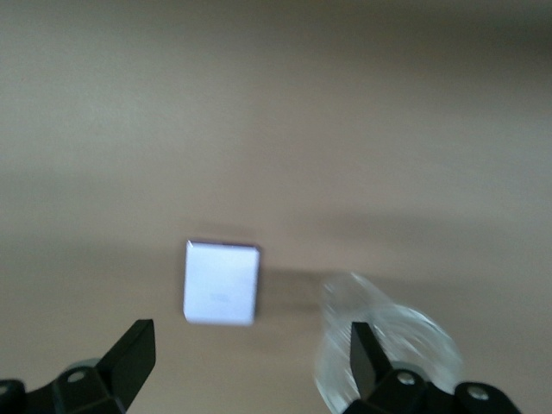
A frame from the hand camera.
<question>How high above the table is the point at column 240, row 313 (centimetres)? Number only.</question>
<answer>1.8</answer>
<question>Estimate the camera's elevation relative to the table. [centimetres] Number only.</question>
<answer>36.1</answer>
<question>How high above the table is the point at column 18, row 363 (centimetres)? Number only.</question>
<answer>0.0</answer>
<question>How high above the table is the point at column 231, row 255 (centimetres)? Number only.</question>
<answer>1.5</answer>
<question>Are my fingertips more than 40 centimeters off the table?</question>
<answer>no</answer>
